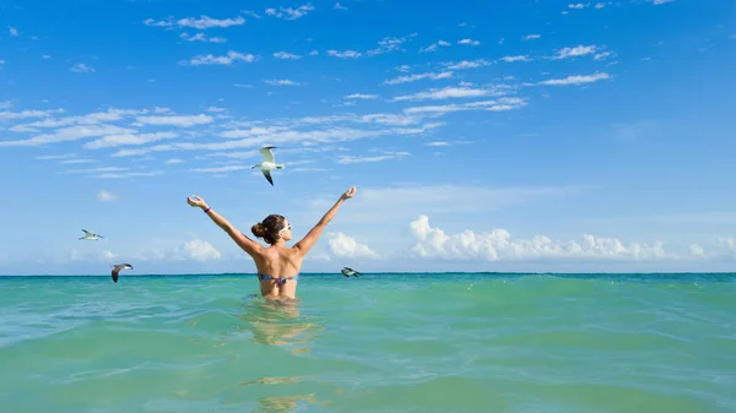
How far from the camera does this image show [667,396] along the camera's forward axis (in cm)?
479

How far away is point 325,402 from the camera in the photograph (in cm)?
447

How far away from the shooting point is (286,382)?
4.96m

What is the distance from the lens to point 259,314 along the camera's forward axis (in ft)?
28.1

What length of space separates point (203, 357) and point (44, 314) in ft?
19.5

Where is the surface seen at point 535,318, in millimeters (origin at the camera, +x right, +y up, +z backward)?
(2629, -1752, -9477)

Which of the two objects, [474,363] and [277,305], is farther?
[277,305]

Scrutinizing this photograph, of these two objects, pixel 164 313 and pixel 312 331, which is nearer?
pixel 312 331

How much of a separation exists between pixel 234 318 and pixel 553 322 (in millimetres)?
4607

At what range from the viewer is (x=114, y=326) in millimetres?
7977

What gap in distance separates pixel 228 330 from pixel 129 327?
1458 millimetres

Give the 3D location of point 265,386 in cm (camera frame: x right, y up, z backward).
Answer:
(-82, -145, -485)

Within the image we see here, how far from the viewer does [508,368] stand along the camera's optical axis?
5.71 metres

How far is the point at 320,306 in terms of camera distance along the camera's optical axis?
1077cm

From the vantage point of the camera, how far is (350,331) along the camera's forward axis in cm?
774

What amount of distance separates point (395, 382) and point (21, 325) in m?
6.50

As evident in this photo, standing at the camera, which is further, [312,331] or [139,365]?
[312,331]

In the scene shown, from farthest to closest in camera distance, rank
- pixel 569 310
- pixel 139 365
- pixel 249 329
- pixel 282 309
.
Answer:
pixel 569 310 > pixel 282 309 > pixel 249 329 > pixel 139 365

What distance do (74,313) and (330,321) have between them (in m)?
5.09

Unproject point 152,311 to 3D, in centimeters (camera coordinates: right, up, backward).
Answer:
(-368, -180, -1031)

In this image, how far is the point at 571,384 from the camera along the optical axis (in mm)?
5129

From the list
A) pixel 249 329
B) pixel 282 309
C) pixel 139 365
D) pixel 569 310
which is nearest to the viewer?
pixel 139 365

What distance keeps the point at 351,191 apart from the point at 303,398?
4.66 metres
